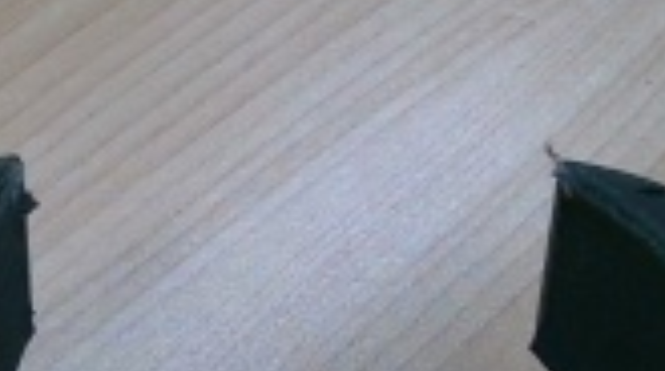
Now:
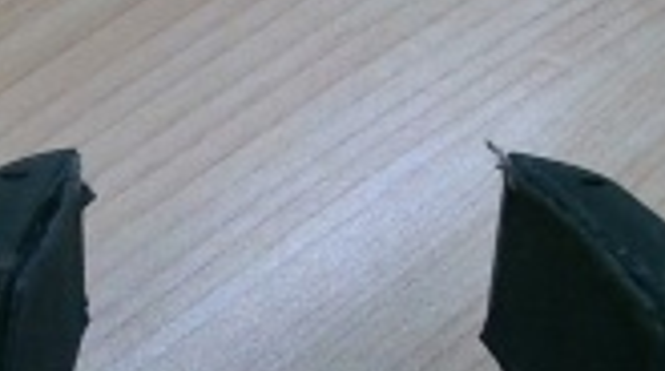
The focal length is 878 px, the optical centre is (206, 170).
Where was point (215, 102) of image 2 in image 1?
[216, 68]
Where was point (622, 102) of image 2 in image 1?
[583, 47]
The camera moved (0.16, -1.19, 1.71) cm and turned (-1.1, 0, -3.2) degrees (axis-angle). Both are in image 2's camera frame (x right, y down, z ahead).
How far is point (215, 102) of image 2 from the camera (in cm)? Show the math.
Same point in image 1: (216, 68)
Lens distortion: small
With the camera's turn undone = (216, 68) rotated by (1.1, 0, 3.2) degrees = (222, 52)
Disparity in y = 52 - 102 = -50 px
Pixels from centre = 52 - 170 = -118 px
Depth = (focal length × move down - pixels from centre × move ahead) / disparity = (878 × (-1.19) - (-118) × 1.71) / (-50) = (-1044.82 - (-201.78)) / (-50) = -843.04 / (-50) = 16.9 cm
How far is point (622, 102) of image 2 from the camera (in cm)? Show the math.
Same point in image 1: (583, 47)
Lens distortion: small
With the camera's turn undone = (583, 47) rotated by (1.1, 0, 3.2) degrees = (591, 51)
Disparity in y = 51 - 102 = -51 px
Pixels from centre = 51 - 170 = -119 px
Depth = (focal length × move down - pixels from centre × move ahead) / disparity = (878 × (-1.19) - (-119) × 1.71) / (-51) = (-1044.82 - (-203.49)) / (-51) = -841.33 / (-51) = 16.5 cm
